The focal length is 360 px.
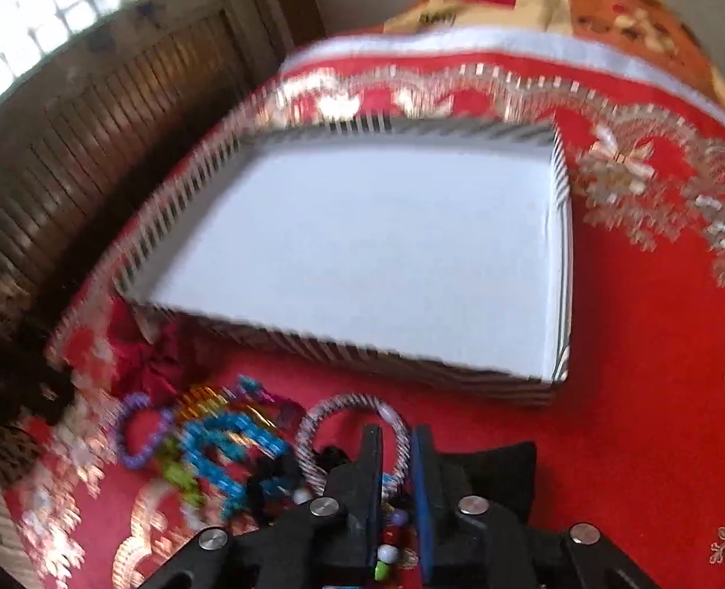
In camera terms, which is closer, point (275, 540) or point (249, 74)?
point (275, 540)

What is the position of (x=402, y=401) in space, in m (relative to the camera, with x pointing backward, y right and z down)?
(-0.177, 0.020, 0.055)

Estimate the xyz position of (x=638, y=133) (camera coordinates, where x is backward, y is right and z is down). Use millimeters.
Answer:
(-261, 273, -179)

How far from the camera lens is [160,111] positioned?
1.653 feet

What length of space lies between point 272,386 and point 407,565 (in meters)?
0.124

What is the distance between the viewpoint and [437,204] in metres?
0.258

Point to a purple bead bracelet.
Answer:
(133, 436)

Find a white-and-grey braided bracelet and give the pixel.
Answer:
(323, 416)

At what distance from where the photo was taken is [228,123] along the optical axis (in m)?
0.481

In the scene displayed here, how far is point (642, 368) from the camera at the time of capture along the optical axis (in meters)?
0.152

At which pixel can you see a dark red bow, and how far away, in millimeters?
(154, 351), 213 millimeters

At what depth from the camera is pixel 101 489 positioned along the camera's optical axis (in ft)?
0.613

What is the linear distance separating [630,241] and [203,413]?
305mm

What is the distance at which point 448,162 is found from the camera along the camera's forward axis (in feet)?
0.942

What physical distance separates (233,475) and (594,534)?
176 mm

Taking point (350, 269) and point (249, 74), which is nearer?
point (350, 269)

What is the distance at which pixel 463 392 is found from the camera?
0.165 metres

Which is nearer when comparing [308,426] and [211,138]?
[308,426]

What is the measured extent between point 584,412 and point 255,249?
254mm

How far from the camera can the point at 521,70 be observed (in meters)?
0.318
